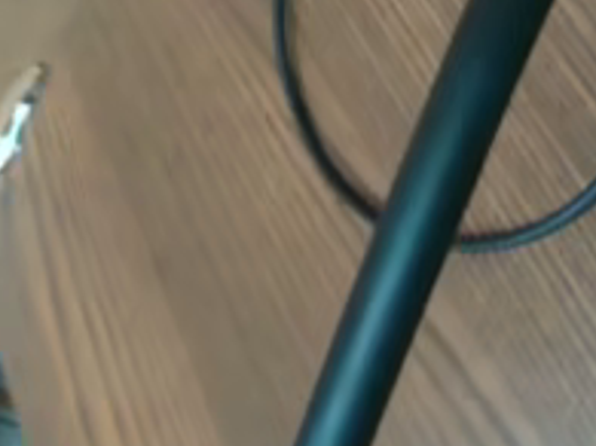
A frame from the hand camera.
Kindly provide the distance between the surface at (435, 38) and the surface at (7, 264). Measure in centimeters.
I get 29.0 centimeters.
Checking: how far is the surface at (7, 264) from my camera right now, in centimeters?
49.7 centimeters or so.
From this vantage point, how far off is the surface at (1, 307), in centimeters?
The surface at (1, 307) sits about 50.0 centimeters away.
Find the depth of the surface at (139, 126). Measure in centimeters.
Approximately 40.6 centimeters.
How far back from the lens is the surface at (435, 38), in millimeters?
About 287 millimeters from the camera.
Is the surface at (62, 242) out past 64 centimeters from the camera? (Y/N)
N
